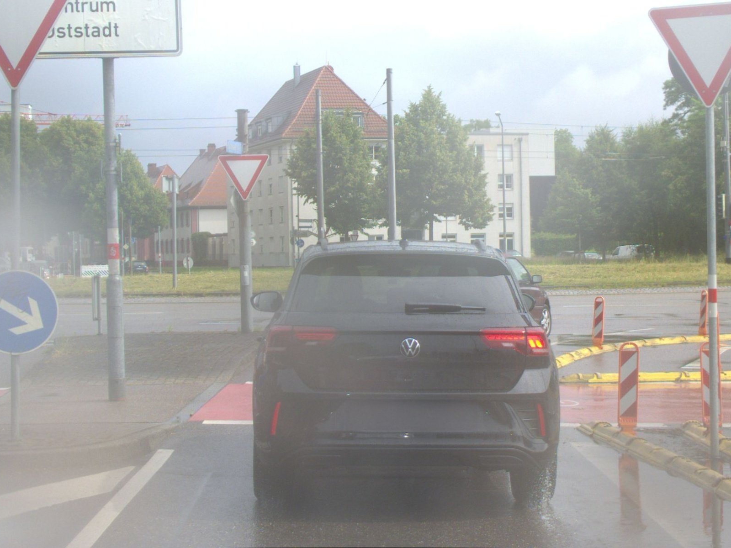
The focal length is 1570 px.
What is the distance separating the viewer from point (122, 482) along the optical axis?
10107 mm

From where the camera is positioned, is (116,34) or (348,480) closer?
(348,480)

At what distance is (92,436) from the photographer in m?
11.3

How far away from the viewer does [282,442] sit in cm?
845

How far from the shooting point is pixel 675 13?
36.8 feet

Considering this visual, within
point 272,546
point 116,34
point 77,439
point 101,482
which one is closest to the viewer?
point 272,546

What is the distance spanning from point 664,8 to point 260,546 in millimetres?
5370

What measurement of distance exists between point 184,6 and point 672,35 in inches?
225

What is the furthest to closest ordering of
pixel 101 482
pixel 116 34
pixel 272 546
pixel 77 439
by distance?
pixel 116 34, pixel 77 439, pixel 101 482, pixel 272 546

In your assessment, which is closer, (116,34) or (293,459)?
(293,459)

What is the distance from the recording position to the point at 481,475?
838 cm

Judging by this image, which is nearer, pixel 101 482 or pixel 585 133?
pixel 101 482

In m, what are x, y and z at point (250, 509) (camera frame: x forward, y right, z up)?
(8.35, -0.62, -1.25)

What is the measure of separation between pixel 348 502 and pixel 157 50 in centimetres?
793

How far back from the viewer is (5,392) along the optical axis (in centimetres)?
1710

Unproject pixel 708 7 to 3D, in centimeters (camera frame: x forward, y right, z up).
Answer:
(1135, 249, 192)

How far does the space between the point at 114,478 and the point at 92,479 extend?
0.14m

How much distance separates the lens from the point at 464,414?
27.2 feet

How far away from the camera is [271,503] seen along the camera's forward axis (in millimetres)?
8425

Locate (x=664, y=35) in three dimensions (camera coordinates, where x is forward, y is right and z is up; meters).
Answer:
(11.42, 2.18, 1.73)

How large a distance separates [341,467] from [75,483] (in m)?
3.13

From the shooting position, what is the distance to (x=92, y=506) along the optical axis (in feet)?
29.4

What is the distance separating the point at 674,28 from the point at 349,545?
4.93 metres
